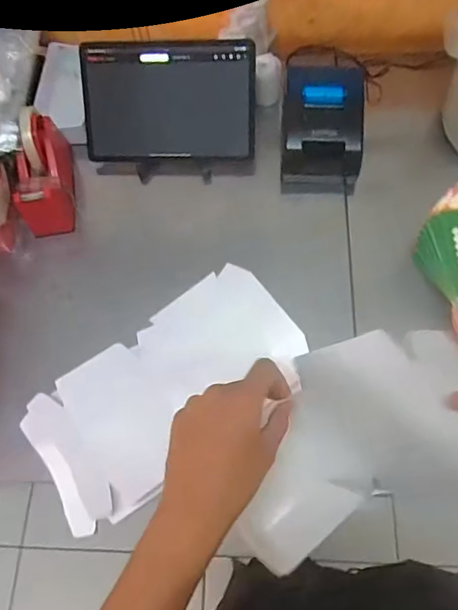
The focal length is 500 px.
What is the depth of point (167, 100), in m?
0.714
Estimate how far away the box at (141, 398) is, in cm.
61.0
